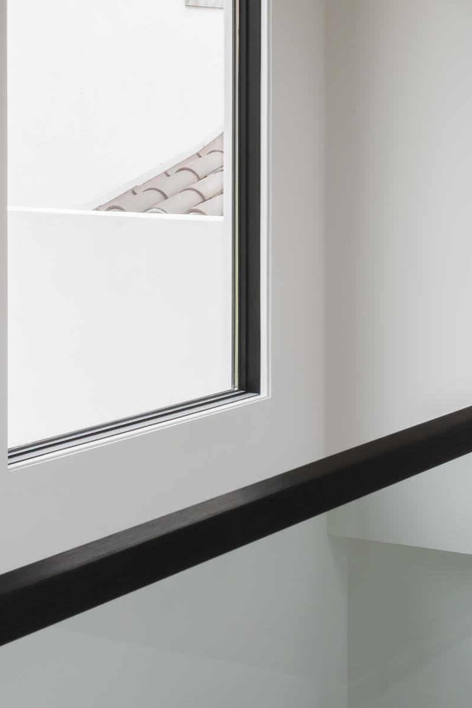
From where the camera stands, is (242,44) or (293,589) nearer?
(293,589)

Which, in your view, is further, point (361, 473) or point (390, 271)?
point (390, 271)

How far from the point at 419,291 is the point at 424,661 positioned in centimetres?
337

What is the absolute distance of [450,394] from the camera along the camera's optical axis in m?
5.05

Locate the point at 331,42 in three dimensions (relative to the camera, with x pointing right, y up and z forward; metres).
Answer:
(0.36, 1.17, 5.06)

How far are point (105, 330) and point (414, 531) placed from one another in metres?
2.81

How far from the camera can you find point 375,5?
4959mm

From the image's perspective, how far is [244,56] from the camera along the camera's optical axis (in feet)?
15.7

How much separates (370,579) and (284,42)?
11.5 feet

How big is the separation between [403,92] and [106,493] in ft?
6.10

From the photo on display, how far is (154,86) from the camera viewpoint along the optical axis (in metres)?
4.48

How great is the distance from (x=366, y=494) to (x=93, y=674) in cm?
45

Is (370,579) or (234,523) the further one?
(370,579)

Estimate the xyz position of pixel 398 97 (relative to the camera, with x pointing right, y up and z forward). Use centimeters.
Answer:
(60, 94, 496)

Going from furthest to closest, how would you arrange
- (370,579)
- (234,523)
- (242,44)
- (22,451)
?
1. (242,44)
2. (22,451)
3. (370,579)
4. (234,523)

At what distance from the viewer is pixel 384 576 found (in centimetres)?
164

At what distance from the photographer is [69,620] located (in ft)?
3.67

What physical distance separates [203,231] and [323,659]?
3.31m

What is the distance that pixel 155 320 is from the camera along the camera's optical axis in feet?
15.2

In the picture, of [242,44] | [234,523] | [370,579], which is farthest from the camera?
[242,44]

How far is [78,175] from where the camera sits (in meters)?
4.18

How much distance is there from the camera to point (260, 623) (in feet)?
4.70

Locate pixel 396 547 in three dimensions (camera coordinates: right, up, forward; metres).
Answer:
(0.19, -0.22, 1.64)
